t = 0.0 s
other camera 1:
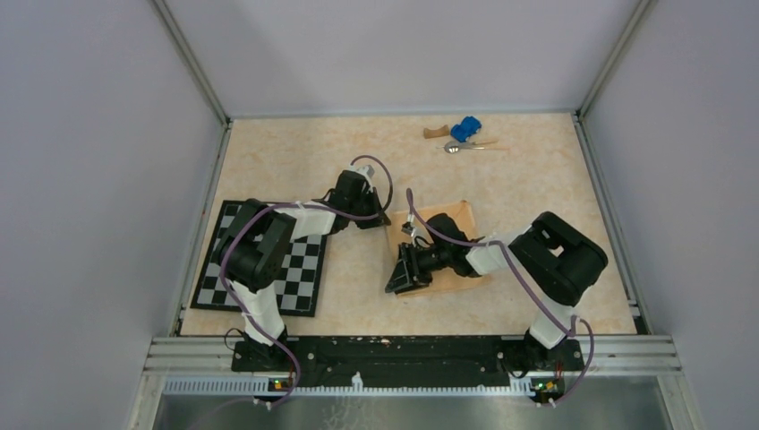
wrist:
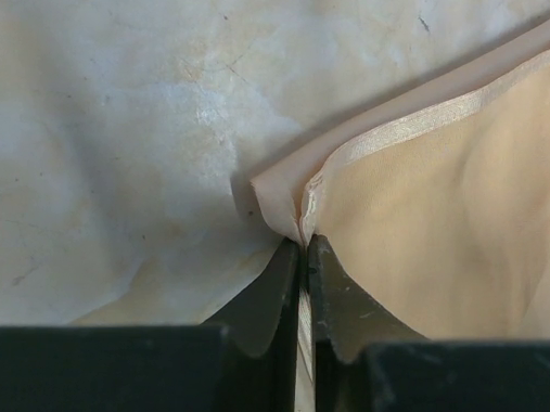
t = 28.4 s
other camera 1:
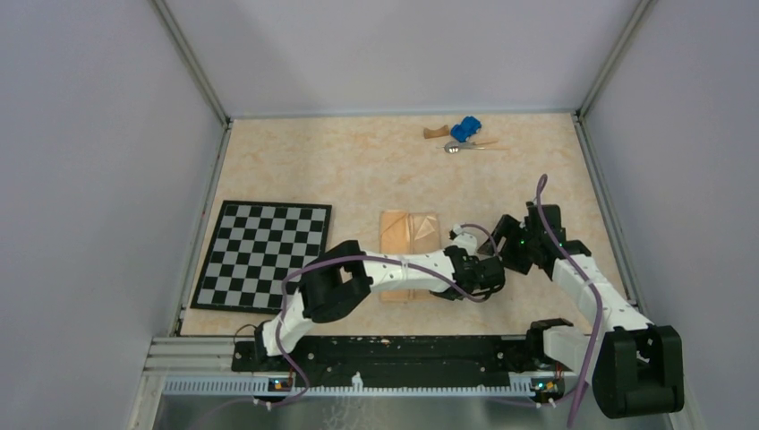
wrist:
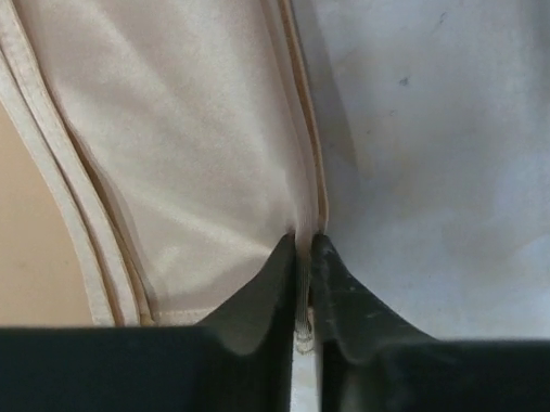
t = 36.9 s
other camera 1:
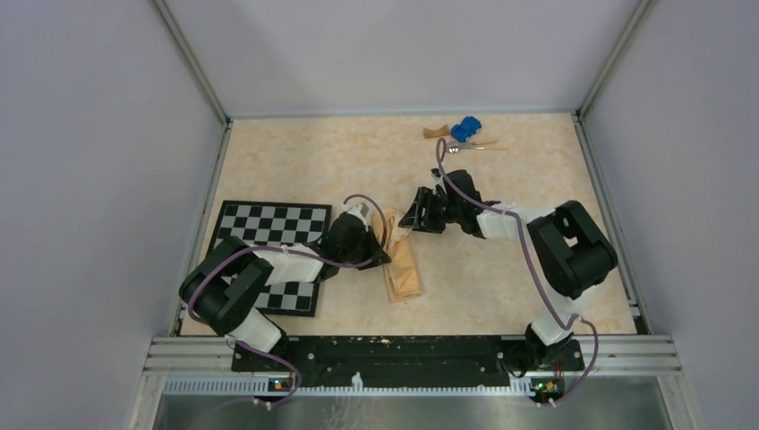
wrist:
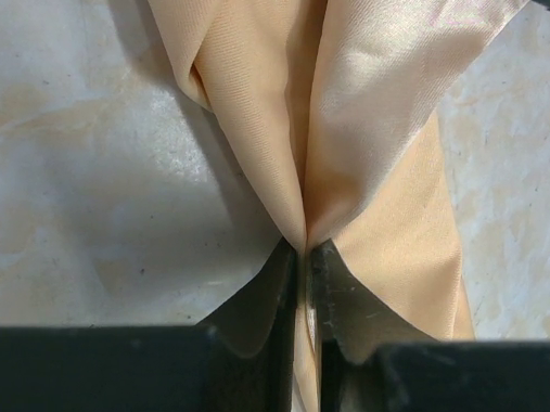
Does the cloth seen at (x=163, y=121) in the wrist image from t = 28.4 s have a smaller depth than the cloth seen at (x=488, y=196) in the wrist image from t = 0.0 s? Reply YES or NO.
YES
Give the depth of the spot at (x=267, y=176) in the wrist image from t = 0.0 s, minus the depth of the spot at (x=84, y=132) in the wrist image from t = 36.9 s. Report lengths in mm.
31
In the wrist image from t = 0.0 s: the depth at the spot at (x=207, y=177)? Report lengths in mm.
133
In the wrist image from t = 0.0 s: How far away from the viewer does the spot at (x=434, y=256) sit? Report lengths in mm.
192
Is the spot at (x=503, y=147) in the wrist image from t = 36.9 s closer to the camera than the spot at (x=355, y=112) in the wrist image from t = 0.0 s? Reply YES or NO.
NO
